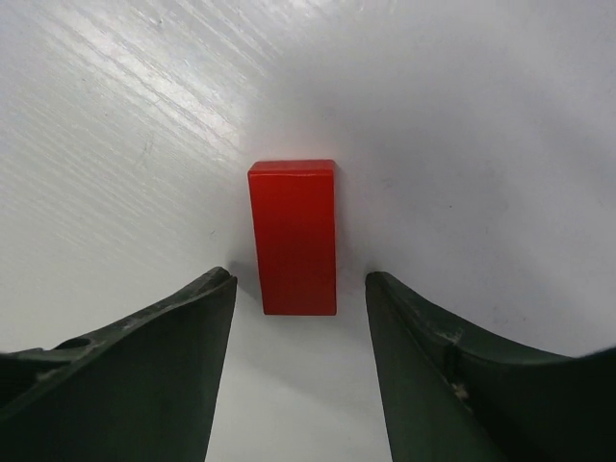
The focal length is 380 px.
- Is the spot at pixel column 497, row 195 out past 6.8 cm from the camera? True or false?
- True.
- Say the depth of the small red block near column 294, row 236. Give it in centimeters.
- 13.4 cm.
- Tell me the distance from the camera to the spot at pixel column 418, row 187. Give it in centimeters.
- 13.7 cm.
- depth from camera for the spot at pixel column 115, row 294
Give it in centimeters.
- 16.9 cm.
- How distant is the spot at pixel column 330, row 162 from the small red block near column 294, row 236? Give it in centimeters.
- 2.9 cm.
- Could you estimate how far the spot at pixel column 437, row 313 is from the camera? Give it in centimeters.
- 9.4 cm.
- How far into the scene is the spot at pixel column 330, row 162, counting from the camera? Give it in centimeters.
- 13.1 cm.
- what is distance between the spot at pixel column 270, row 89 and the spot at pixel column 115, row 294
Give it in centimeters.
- 11.4 cm.
